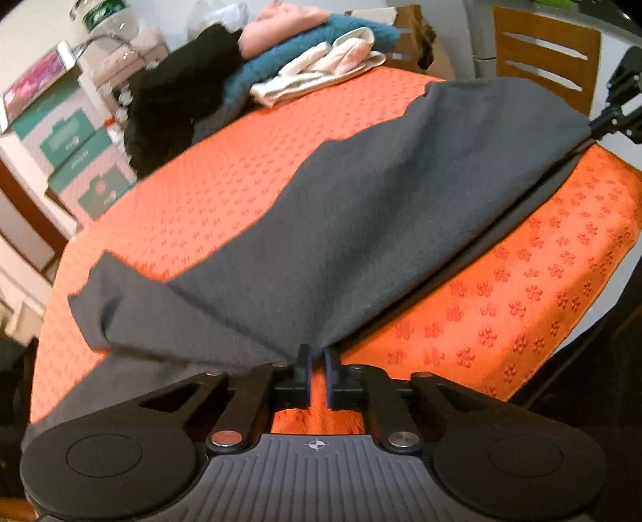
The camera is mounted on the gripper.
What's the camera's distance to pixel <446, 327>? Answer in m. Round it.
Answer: Somewhere near 0.16 meters.
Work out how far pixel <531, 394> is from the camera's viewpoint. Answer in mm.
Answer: Looks like 121 millimeters.
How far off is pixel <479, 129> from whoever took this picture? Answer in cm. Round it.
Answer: 24 centimeters from the camera.
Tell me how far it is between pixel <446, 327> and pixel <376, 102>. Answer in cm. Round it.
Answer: approx 37 centimeters
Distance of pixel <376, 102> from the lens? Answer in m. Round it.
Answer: Somewhere near 0.40 meters.
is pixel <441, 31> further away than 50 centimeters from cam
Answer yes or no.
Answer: Yes
